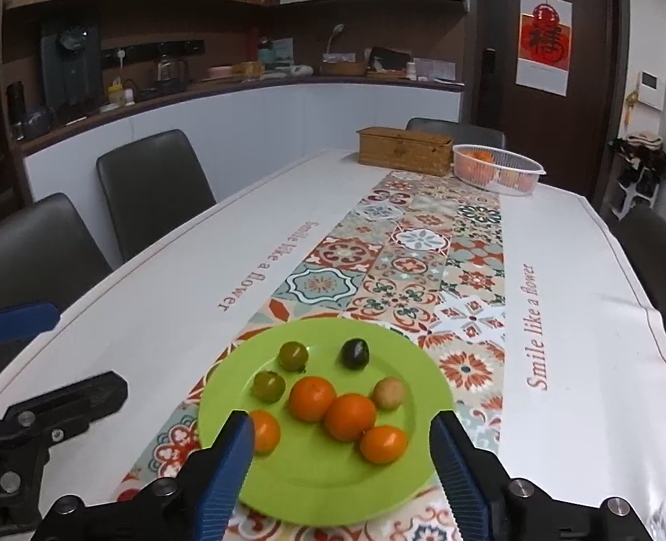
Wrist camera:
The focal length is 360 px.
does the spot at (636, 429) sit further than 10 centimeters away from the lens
Yes
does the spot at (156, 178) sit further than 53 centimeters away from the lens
Yes
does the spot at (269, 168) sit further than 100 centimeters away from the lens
Yes
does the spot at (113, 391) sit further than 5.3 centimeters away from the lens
Yes
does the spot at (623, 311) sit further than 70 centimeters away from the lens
No
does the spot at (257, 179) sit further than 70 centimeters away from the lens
Yes
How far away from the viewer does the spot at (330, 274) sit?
About 49.2 centimeters from the camera.
